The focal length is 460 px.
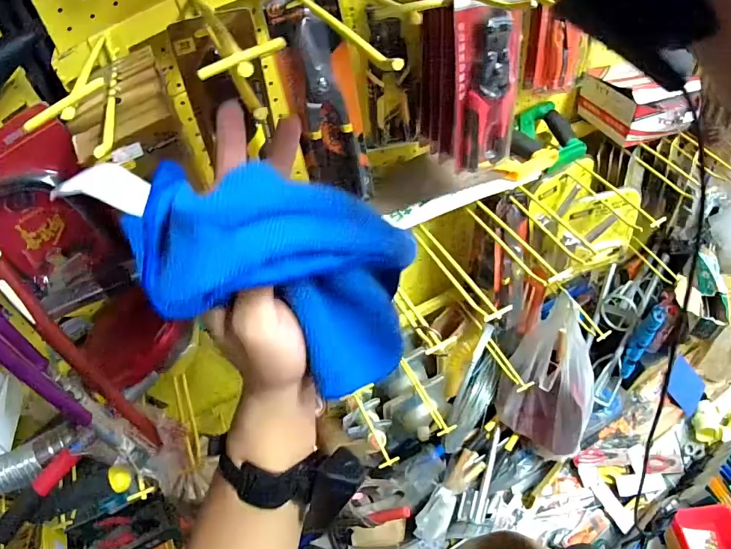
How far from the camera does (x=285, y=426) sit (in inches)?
11.21

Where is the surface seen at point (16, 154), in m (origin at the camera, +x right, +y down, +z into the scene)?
(-0.313, -0.121, 0.321)

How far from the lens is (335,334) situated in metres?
0.258

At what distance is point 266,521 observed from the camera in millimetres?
298

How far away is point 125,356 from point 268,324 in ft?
1.177

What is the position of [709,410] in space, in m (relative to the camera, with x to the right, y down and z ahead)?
(1.440, 0.506, 1.462)

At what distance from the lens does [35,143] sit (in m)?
0.326

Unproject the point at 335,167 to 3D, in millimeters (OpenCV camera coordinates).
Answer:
(-35, -127, 540)

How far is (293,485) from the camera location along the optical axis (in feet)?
0.988

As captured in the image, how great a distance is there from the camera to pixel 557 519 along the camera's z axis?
4.247ft

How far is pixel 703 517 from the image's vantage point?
983 millimetres

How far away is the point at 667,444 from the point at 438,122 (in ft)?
5.819

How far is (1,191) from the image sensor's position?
0.336 metres

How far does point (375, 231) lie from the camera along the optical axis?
260 millimetres
